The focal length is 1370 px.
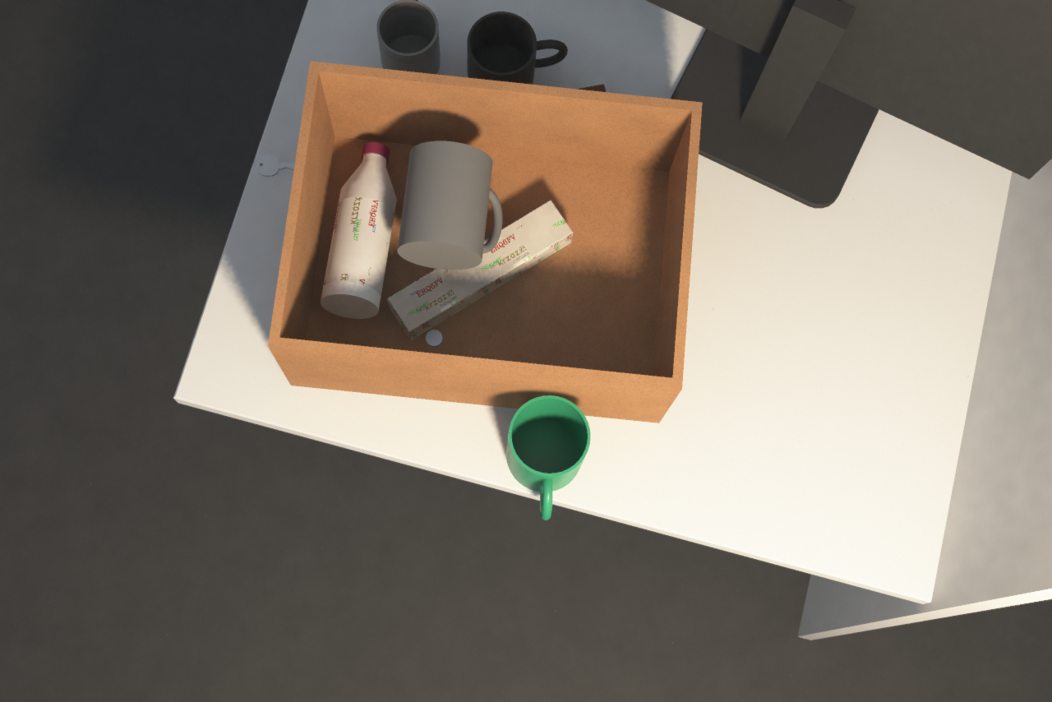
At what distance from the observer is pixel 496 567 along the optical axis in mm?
2041

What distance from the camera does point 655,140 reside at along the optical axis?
1474 mm

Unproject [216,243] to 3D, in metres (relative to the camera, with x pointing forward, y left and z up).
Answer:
(2.149, 0.485, 0.168)

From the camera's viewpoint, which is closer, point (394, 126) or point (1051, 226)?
point (1051, 226)

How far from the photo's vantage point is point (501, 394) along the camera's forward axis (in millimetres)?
1420

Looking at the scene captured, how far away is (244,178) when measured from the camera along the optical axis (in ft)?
7.14

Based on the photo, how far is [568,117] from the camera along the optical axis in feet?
4.72

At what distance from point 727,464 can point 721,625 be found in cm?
62.9

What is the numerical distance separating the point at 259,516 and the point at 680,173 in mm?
937

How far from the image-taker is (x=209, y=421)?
2.08m

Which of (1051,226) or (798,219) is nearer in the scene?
(1051,226)

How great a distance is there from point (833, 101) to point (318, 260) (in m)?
0.61

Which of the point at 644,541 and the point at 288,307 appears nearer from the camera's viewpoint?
the point at 288,307

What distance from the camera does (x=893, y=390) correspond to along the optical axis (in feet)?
4.93

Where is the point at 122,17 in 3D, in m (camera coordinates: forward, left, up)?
(2.237, 0.658, 0.544)

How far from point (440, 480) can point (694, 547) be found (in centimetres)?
39.5

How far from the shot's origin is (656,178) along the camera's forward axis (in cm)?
155.1
